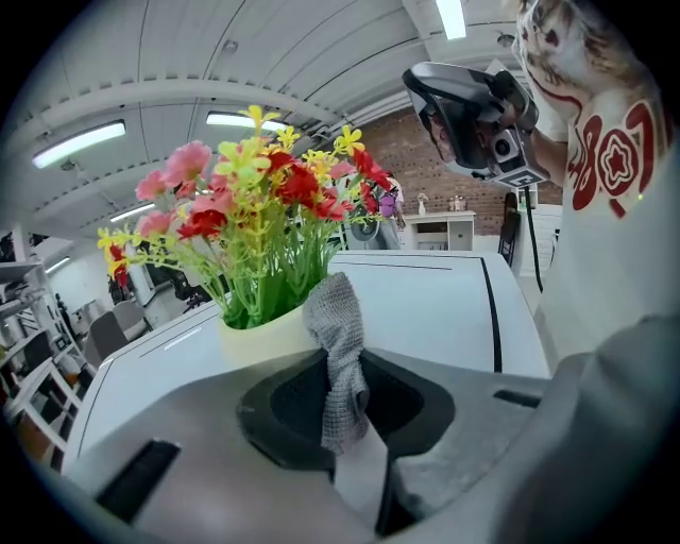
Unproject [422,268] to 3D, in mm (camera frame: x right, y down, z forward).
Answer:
(168, -3, 318)

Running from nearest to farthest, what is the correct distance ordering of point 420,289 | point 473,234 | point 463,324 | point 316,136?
point 463,324
point 420,289
point 473,234
point 316,136

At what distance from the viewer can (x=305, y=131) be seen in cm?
260.9

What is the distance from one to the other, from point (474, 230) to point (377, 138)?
7.427 ft

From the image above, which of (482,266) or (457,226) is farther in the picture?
(457,226)

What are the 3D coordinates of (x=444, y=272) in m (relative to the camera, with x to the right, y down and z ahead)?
(0.194, 0.005, 0.277)

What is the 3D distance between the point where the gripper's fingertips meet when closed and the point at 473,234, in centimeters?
257.6

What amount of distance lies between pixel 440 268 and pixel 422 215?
7.947ft

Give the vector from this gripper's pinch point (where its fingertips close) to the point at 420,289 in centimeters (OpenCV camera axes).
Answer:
(11.7, -2.2, 13.3)

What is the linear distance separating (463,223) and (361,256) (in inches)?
88.36

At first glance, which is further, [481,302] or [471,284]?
[471,284]

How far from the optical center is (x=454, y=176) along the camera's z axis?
1.97m

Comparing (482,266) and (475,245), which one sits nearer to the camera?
(482,266)

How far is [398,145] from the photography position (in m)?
2.23

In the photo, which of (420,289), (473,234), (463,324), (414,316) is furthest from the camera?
(473,234)

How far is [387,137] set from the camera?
2269 mm

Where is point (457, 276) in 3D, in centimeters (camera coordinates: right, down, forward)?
(20.4, 1.2, 25.1)

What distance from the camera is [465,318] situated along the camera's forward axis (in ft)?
0.51

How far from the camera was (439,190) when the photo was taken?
7.187ft

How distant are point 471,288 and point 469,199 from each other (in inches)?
106.99

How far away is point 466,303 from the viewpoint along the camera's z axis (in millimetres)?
179

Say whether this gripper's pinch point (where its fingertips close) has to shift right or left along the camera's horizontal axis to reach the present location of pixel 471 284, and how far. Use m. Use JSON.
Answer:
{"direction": "right", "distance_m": 0.199}

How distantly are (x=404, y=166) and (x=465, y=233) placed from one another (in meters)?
1.48

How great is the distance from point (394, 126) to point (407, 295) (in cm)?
319.4

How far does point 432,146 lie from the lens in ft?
6.38

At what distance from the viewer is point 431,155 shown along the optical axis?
2021 millimetres
